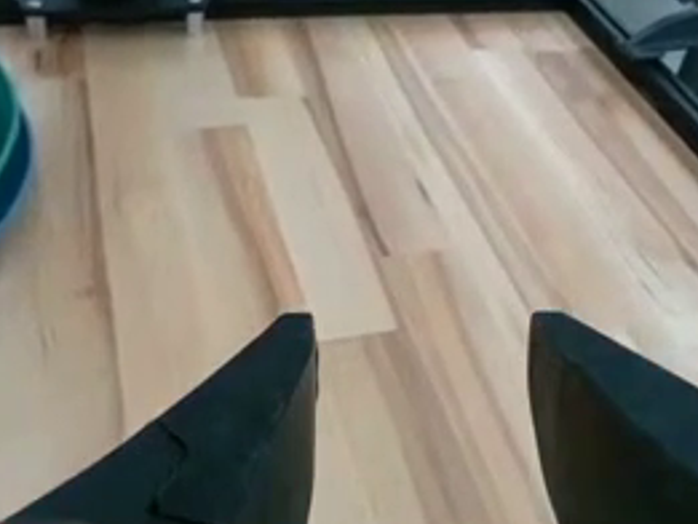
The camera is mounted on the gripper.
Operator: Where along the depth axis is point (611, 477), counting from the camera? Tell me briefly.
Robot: Looks like 84 mm.
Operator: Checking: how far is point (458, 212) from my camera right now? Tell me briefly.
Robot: About 502 mm from the camera.
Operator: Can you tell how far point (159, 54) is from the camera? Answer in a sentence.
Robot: It's roughly 579 mm from the lens.
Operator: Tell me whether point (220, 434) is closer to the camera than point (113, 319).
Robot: Yep
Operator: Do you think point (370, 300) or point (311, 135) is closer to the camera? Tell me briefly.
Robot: point (370, 300)
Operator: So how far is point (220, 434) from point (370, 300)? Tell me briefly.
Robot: Roughly 373 mm.
